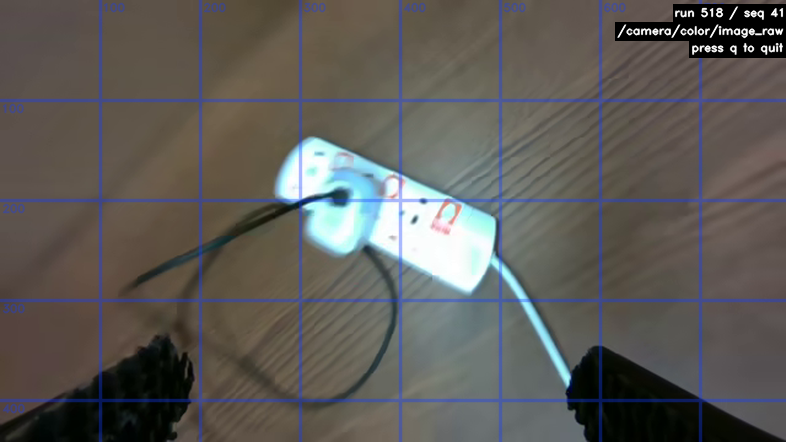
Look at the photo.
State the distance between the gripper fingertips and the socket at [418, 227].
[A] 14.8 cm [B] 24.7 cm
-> [B]
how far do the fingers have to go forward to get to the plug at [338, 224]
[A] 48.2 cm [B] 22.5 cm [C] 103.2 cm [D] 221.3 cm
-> [B]
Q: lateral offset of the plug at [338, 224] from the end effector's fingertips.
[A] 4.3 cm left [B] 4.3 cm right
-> [A]
